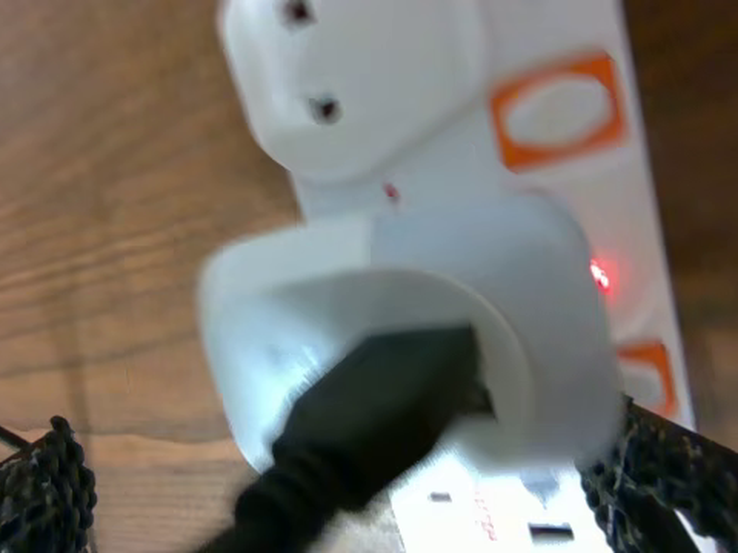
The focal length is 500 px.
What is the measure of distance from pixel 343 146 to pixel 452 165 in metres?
0.021

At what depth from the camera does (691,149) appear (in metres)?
0.106

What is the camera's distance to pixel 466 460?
0.075 m

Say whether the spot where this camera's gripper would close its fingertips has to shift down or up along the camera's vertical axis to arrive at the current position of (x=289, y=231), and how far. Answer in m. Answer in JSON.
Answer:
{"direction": "up", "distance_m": 0.042}

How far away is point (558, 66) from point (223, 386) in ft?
0.264

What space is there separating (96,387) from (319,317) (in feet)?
0.495

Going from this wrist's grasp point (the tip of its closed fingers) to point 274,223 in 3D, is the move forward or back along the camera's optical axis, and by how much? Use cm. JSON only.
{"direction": "forward", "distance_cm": 4.5}

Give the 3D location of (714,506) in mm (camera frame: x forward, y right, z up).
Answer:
(68, 44, -29)

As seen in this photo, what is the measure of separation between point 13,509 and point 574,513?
105mm

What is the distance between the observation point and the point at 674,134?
0.349ft

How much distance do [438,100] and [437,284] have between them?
39 millimetres

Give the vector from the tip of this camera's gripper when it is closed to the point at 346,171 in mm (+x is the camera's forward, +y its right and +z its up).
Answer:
(4, 6, 55)

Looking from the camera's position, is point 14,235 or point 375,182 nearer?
point 375,182

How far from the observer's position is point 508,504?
11.2 centimetres

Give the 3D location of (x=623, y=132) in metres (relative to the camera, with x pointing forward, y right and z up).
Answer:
(0.090, 0.043, 0.025)

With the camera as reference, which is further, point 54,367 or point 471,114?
point 54,367

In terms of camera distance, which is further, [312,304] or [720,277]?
[720,277]

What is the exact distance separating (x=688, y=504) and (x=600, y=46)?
7.0cm

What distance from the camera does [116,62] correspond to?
139 millimetres

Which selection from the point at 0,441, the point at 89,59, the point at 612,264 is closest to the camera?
the point at 612,264

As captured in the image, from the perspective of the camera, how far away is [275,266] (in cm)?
7.8

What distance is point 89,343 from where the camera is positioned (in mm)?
176

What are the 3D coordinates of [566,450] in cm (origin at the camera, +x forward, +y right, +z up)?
(7.3, 2.7, -2.4)

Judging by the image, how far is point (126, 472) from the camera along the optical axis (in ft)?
0.626

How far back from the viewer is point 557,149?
0.296ft

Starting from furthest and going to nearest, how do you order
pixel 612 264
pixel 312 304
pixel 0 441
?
pixel 0 441
pixel 612 264
pixel 312 304

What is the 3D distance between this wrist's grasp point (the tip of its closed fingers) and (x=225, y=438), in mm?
87
